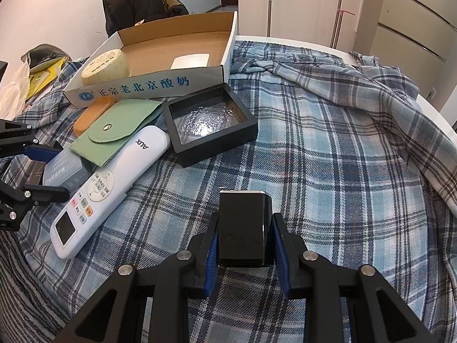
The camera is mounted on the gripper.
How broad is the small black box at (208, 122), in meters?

0.067 meters

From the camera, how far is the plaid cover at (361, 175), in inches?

5.7 inches

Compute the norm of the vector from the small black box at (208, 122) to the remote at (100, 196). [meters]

0.116 meters

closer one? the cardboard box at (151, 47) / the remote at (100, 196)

the remote

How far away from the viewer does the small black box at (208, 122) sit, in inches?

7.0 inches

